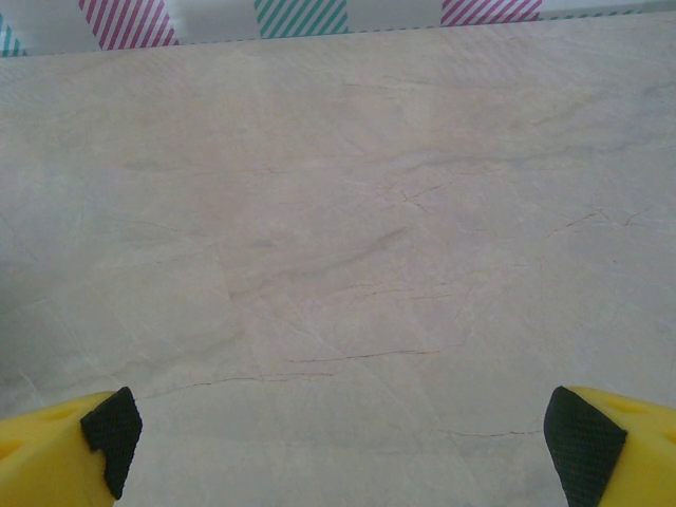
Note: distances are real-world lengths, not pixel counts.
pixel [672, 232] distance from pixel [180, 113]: 32.1 centimetres
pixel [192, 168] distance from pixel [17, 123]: 18.3 centimetres
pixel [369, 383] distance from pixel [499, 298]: 7.1 centimetres
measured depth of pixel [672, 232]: 19.9 centimetres
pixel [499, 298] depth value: 18.6 centimetres
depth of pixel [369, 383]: 16.7 centimetres
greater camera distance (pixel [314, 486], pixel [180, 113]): pixel [180, 113]
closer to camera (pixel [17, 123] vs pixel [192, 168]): pixel [192, 168]
